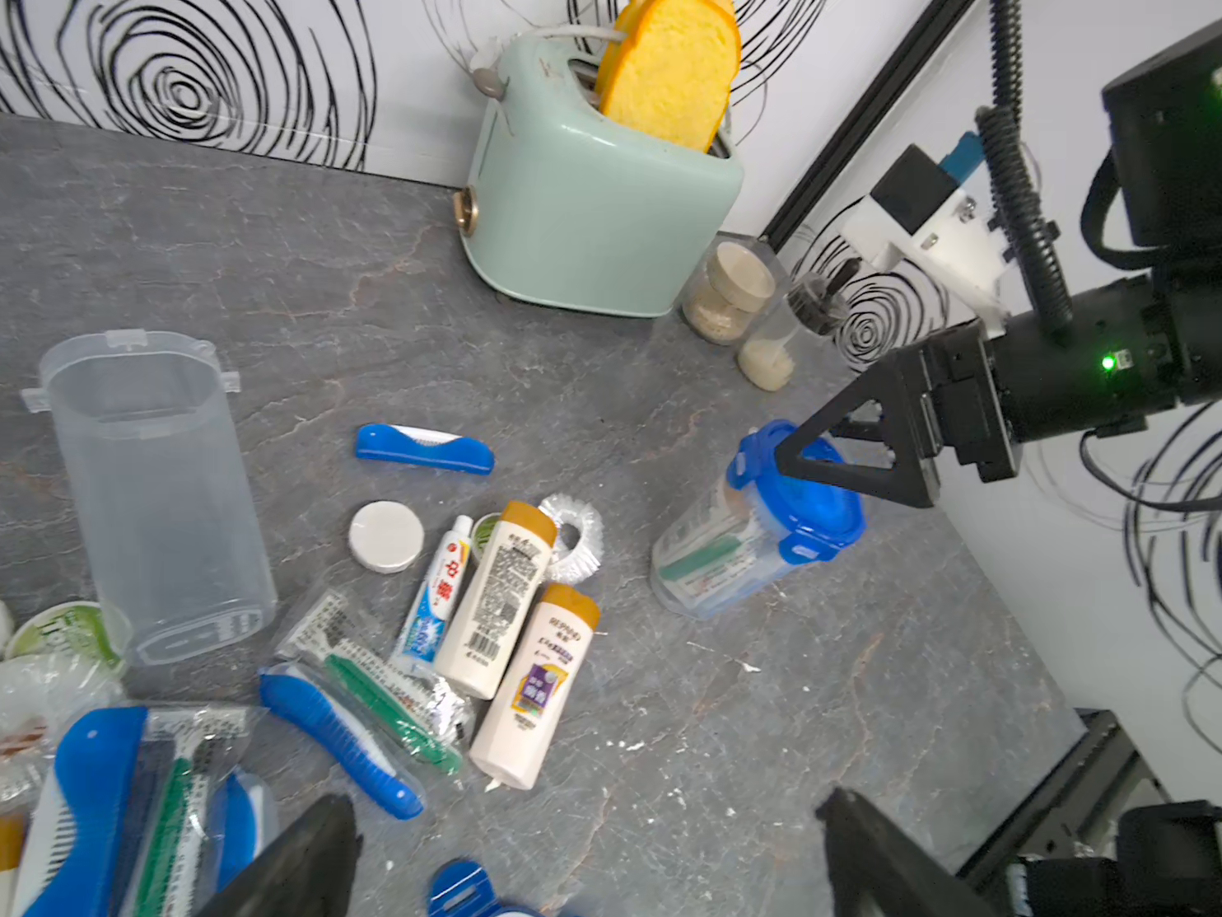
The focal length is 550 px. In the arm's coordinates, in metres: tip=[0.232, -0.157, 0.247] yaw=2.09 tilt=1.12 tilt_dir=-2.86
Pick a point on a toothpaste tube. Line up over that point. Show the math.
Toothpaste tube: at (435, 602)
Going straight down, the gripper lands at: (377, 869)
Offset right in the image ≈ 0.008 m
Offset up in the image ≈ 0.133 m
Image right, in the arm's axes = (cos(yaw), sin(yaw)) = (cos(2.09), sin(2.09)) = (-0.496, 0.868)
Image up, in the arm's axes = (-sin(yaw), cos(yaw)) = (-0.868, -0.496)
Move = offset right · image right + offset up · image up = 0.008 · (-0.496, 0.868) + 0.133 · (-0.868, -0.496) = (-0.119, -0.059) m
Target = tip + move = (0.232, -0.157) + (-0.119, -0.059) = (0.113, -0.216) m
Length of the move = √((-0.119)² + (-0.059)²) = 0.133 m
Lined up before moving (within 0.02 m)? 0.133 ≥ 0.02, so no
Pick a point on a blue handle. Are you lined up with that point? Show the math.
Blue handle: at (462, 455)
Going straight down, the gripper lands at: (377, 869)
Offset right in the image ≈ 0.012 m
Offset up in the image ≈ 0.244 m
Image right, in the arm's axes = (cos(yaw), sin(yaw)) = (cos(2.09), sin(2.09)) = (-0.496, 0.868)
Image up, in the arm's axes = (-sin(yaw), cos(yaw)) = (-0.868, -0.496)
Move = offset right · image right + offset up · image up = 0.012 · (-0.496, 0.868) + 0.244 · (-0.868, -0.496) = (-0.218, -0.111) m
Target = tip + move = (0.232, -0.157) + (-0.218, -0.111) = (0.014, -0.268) m
Length of the move = √((-0.218)² + (-0.111)²) = 0.245 m
Lined up (within 0.02 m)? 0.245 ≥ 0.02, so no
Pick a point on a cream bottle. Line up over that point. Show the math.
Cream bottle: at (522, 715)
Going straight down, the gripper lands at: (377, 869)
Offset right in the image ≈ 0.064 m
Offset up in the image ≈ 0.071 m
Image right, in the arm's axes = (cos(yaw), sin(yaw)) = (cos(2.09), sin(2.09)) = (-0.496, 0.868)
Image up, in the arm's axes = (-sin(yaw), cos(yaw)) = (-0.868, -0.496)
Move = offset right · image right + offset up · image up = 0.064 · (-0.496, 0.868) + 0.071 · (-0.868, -0.496) = (-0.093, 0.020) m
Target = tip + move = (0.232, -0.157) + (-0.093, 0.020) = (0.139, -0.137) m
Length of the move = √((-0.093)² + 0.020²) = 0.095 m
Lined up before moving (within 0.02 m)? 0.095 ≥ 0.02, so no
